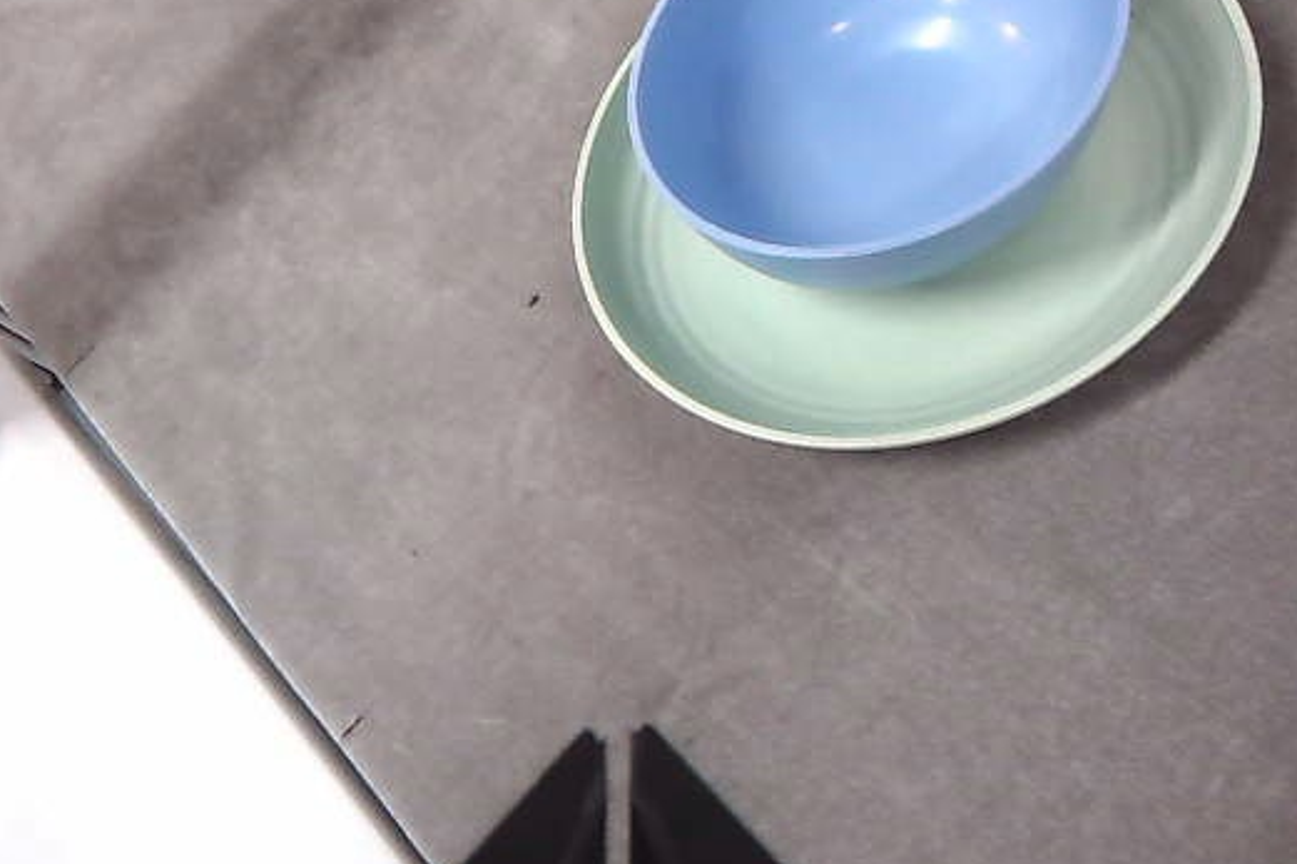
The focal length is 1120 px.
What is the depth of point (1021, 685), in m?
0.293
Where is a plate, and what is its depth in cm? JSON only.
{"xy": [845, 369], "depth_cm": 33.9}
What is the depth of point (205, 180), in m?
0.486
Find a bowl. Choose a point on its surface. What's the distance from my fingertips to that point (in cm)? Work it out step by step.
Where the fingertips would meet: at (621, 766), depth ≈ 12.3 cm
Bowl: at (872, 83), depth ≈ 36.1 cm
Ahead = object depth - fingertip depth = 36.1 - 12.3 = 23.8 cm
Right of the fingertips ≈ 8.2 cm
Down from the fingertips ≈ -16.2 cm
Total distance = sqrt(ahead^2 + right^2 + down^2) = sqrt(23.8^2 + 8.2^2 + (-16.2)^2) = 29.9 cm
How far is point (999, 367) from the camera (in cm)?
31.8
